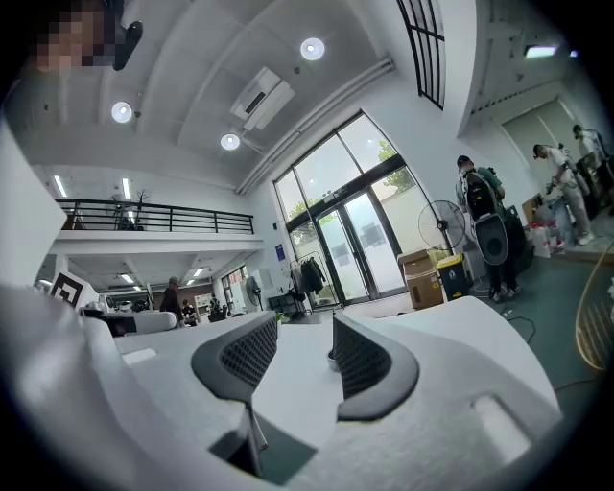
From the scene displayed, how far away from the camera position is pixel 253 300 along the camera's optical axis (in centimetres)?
392.5

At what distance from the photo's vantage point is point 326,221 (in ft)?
12.217

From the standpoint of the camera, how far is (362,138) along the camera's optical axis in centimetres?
304.8

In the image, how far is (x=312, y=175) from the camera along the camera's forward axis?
156.99 inches

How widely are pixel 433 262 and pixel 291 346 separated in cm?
256.3

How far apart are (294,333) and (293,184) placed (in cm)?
439.9

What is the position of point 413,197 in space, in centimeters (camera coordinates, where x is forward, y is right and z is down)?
(247.7, 221.4, -93.0)

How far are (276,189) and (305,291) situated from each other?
348.9 cm

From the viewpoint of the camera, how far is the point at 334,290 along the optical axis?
350.1 centimetres

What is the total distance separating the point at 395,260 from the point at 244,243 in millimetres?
4085

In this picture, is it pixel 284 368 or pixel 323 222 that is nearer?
pixel 284 368

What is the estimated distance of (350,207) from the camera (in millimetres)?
3325

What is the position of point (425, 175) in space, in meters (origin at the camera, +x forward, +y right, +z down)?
(2.078, 2.238, -1.233)

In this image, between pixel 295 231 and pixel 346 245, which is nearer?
pixel 346 245

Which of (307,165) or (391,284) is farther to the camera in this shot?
(307,165)

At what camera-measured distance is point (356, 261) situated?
322.0 centimetres

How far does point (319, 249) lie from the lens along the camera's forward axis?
385.0 cm
